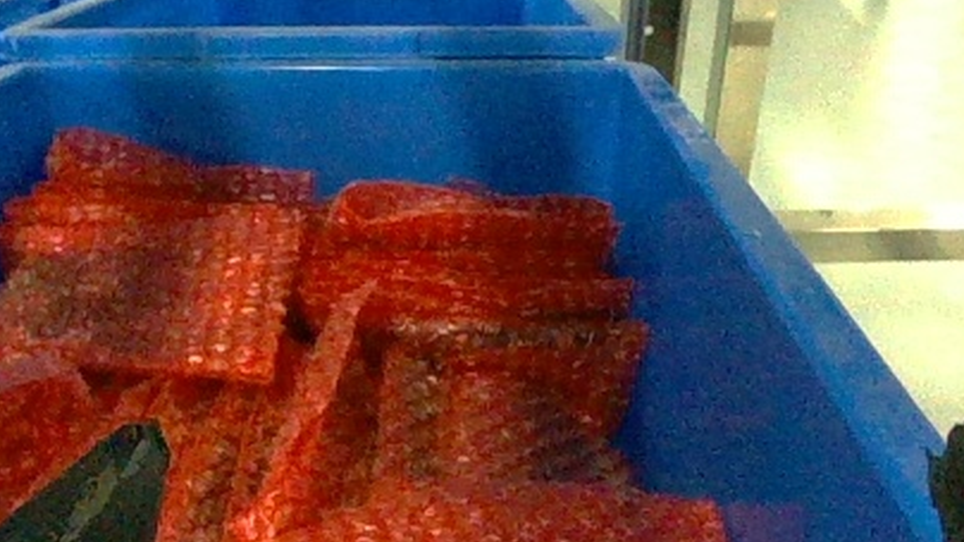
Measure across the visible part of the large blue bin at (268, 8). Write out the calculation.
Real span: about 34.5 cm
Edges: (68, 8), (597, 8)
Span in the image = 597 - 68 = 529 px
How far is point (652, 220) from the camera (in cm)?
40.8
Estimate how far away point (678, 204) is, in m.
0.37
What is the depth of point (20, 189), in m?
0.49
